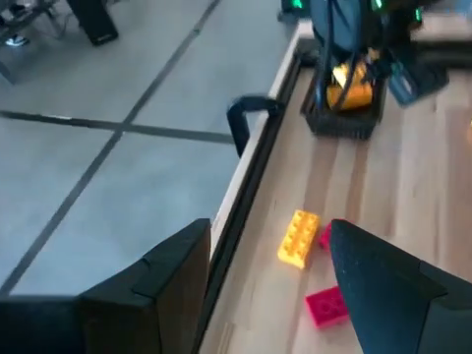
The yellow block at <294, 250> is approximately 3.2cm in width.
At full length, the yellow block at <294, 250> measures close to 6.6cm.
The real-world distance between the yellow block at <294, 250> and the small red block at <324, 303> is approximately 6.9cm.
The distance between the lens and the small red block at <324, 303> is 33.3cm.
